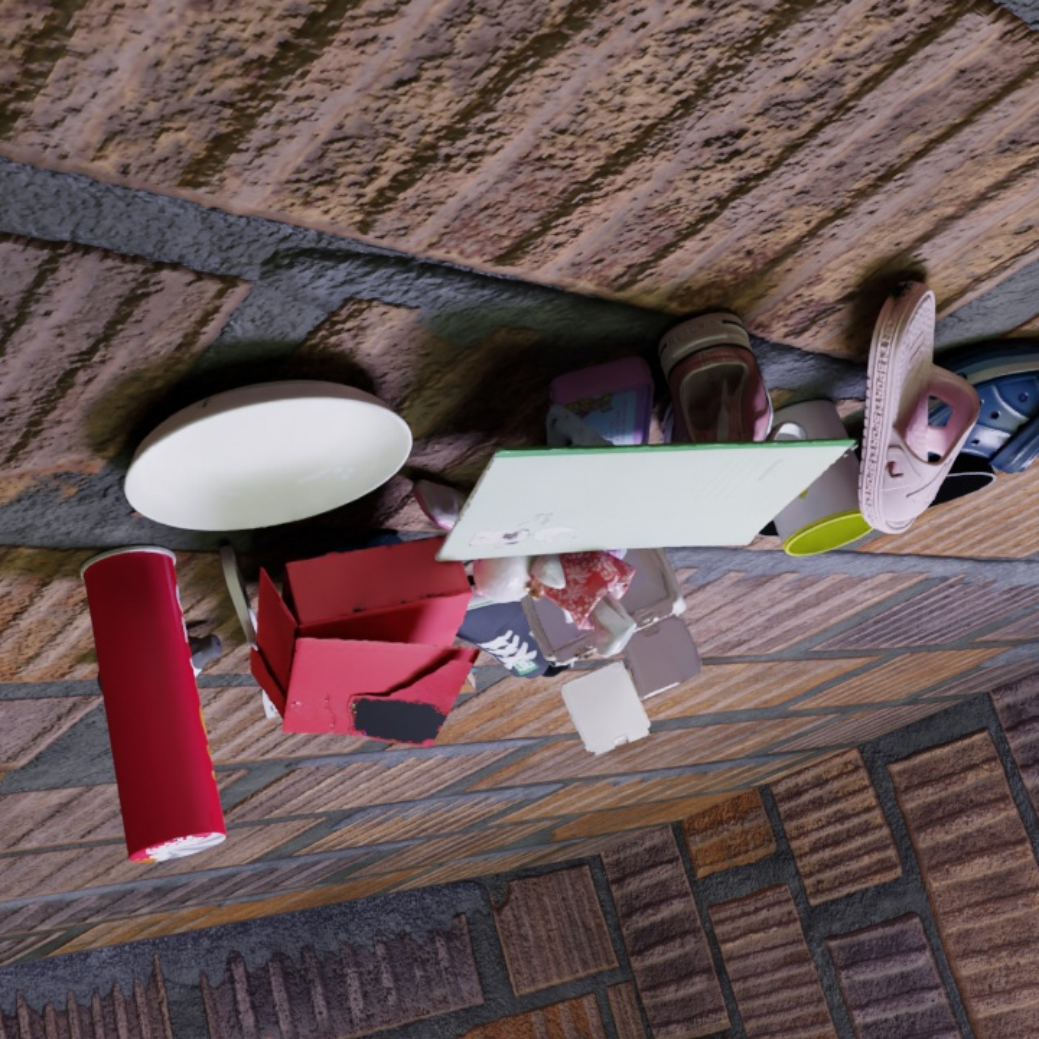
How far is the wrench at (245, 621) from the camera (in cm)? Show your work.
Opposite edges: (223, 544), (272, 720)
Real size across the line of sight ~ 15.5 cm
Size in the image = sqrt((272 - 223)**2 + (720 - 544)**2) = 183 px
Focal length ~ 1320 px
Distance = focal length * real size / size in the image = 1320 * 15.5 / 183 = 111.8 cm
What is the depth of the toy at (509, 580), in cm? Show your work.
Opposite edges: (426, 515), (629, 614)
Real size across the line of sight ~ 17.7 cm
Size in the image = sqrt((629 - 426)**2 + (614 - 515)**2) = 226 px
Distance = focal length * real size / size in the image = 1320 * 17.7 / 226 = 103.4 cm
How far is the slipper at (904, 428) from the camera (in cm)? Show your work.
Opposite edges: (919, 281), (898, 533)
Real size across the line of sight ~ 18.8 cm
Size in the image = sqrt((919 - 898)**2 + (533 - 281)**2) = 253 px
Distance = focal length * real size / size in the image = 1320 * 18.8 / 253 = 98.1 cm
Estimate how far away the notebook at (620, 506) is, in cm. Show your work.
Opposite edges: (437, 557), (852, 443)
Real size across the line of sight ~ 30.0 cm
Size in the image = sqrt((852 - 437)**2 + (557 - 443)**2) = 430 px
Distance = focal length * real size / size in the image = 1320 * 30.0 / 430 = 92.1 cm
